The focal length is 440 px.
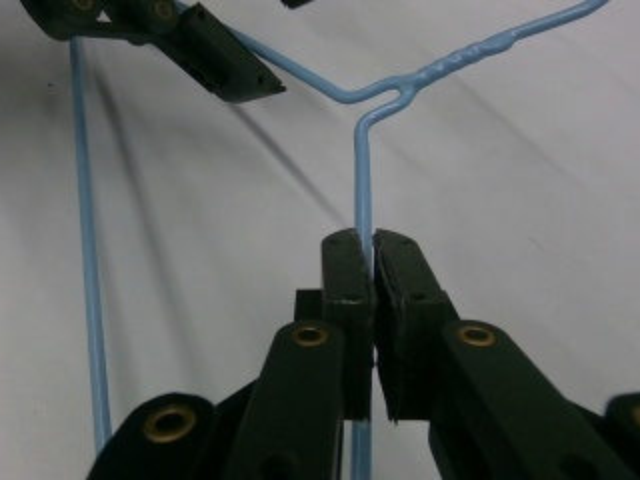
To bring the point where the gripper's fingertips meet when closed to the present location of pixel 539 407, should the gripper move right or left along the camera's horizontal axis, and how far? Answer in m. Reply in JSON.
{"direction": "right", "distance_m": 0.017}

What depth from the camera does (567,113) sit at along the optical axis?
0.653 feet

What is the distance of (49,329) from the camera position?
15.4cm

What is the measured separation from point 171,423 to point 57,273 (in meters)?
0.132

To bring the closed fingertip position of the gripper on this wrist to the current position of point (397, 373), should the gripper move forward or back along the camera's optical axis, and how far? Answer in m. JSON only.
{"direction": "back", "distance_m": 0.036}

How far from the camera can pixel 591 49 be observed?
0.715 ft

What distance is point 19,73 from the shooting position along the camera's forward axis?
20.8 cm

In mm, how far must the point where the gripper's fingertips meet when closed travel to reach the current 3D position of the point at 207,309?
70

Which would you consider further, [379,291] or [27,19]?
[27,19]

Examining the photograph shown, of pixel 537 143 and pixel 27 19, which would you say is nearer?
pixel 537 143

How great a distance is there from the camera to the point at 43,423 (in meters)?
0.140

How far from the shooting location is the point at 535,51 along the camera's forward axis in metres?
0.217

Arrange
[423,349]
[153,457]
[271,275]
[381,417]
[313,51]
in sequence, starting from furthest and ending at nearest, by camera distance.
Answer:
[313,51]
[271,275]
[381,417]
[423,349]
[153,457]

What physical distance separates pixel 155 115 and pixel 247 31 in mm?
67

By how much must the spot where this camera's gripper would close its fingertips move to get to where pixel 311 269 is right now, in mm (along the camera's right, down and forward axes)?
(-14, 2, 52)

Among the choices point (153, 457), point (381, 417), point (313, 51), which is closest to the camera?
point (153, 457)

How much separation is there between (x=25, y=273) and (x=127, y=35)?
9.8 centimetres

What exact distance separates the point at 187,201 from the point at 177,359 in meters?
0.063

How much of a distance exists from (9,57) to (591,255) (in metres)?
0.278

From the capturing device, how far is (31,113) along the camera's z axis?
0.646 ft

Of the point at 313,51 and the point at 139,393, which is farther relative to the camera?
the point at 313,51

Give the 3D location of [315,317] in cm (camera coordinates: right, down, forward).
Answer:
(-0.1, 1.4, 7.9)

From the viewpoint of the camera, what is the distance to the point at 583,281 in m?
0.163

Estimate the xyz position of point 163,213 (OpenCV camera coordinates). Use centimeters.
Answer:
(-6.3, -1.1, 17.5)

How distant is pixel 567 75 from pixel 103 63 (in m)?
0.226

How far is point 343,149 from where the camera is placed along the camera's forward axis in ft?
0.621

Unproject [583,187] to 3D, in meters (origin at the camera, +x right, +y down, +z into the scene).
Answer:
(0.111, -0.022, 0.181)
